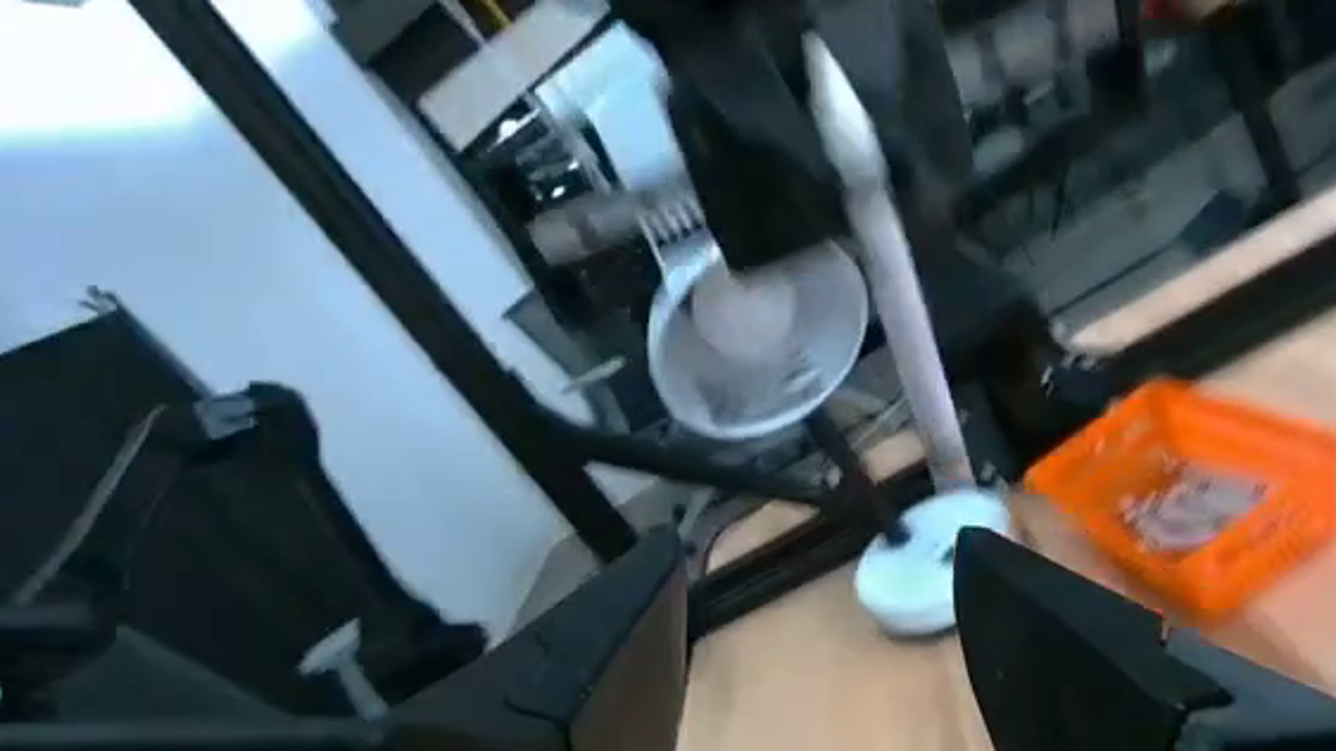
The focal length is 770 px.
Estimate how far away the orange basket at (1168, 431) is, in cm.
47.8
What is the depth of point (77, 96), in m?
2.315
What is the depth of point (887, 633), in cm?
56.3
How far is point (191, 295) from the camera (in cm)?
233.9
